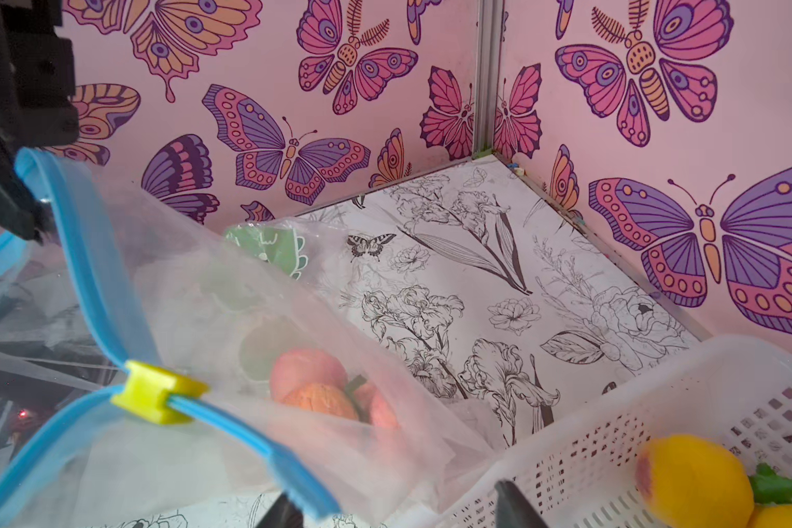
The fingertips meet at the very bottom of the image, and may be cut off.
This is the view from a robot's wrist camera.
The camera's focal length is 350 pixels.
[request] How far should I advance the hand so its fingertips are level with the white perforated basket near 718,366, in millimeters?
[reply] ~175 mm
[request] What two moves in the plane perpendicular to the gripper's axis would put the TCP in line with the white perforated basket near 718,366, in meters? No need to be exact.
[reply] right by 0.26 m, then down by 0.08 m
